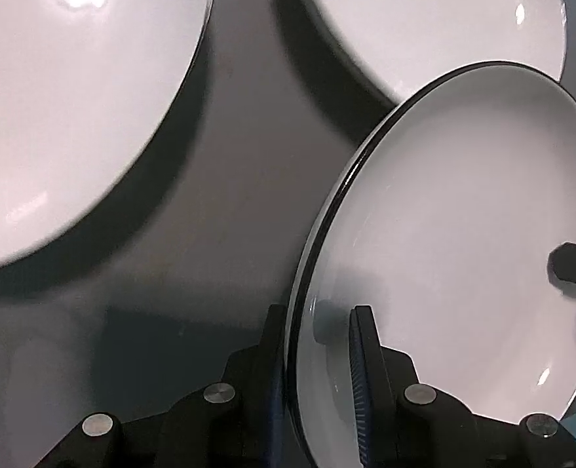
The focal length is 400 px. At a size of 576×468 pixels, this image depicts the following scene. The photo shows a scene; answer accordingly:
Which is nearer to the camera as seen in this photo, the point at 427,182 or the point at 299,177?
the point at 427,182

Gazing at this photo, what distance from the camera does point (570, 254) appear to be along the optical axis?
15.2 cm

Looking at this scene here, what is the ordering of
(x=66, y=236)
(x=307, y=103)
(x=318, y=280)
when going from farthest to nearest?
(x=307, y=103) > (x=66, y=236) > (x=318, y=280)

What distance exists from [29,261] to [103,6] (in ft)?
0.33

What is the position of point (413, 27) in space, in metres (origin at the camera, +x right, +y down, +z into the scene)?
(0.060, -0.100, 0.169)

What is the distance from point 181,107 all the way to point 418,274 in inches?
4.27

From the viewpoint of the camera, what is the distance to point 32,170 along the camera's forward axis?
0.387ft

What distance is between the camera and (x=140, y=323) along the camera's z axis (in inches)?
6.11

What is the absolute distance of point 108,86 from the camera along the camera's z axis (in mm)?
122

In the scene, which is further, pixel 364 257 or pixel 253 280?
pixel 253 280

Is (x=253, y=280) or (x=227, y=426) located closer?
(x=227, y=426)

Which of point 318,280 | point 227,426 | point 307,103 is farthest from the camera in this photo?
point 307,103

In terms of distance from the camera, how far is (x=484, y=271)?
0.15 metres

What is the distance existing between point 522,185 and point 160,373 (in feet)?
0.57

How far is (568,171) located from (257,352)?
0.15 meters

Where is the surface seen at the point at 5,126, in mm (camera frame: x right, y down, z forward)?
(-106, -38, 119)

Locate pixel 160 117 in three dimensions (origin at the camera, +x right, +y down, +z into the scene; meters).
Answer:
(-0.039, -0.035, 0.114)

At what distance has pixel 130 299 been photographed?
152mm

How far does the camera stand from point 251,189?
6.41 inches

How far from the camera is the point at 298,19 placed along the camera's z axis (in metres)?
0.16

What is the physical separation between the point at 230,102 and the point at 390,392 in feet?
0.40

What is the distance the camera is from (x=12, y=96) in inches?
4.64
